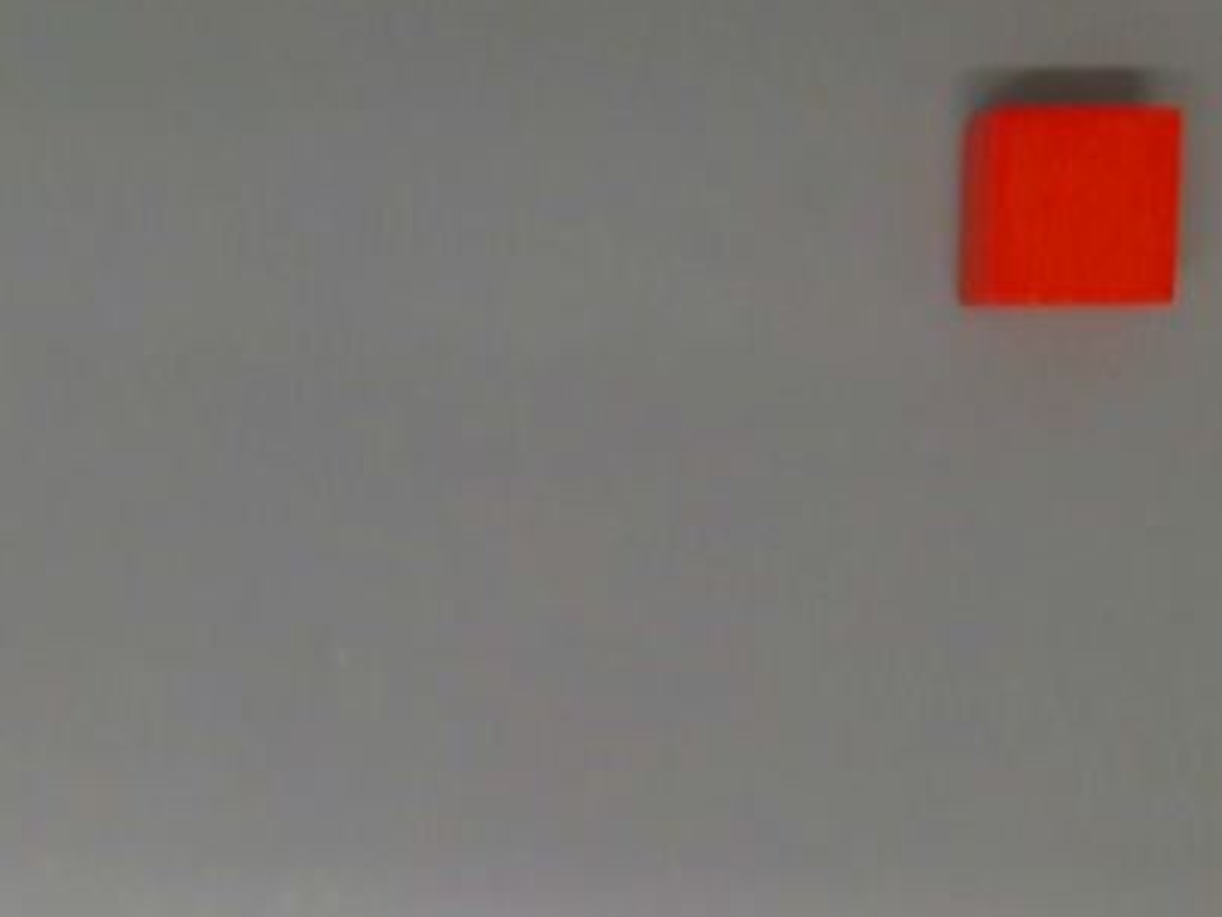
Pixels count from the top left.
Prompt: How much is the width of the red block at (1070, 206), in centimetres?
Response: roughly 5 centimetres

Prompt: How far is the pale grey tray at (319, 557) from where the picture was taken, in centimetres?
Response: Maybe 44 centimetres.

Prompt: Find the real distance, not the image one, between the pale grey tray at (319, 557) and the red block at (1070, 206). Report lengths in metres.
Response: Best guess: 0.19 metres.

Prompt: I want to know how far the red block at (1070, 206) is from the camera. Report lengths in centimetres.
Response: 43 centimetres or so.

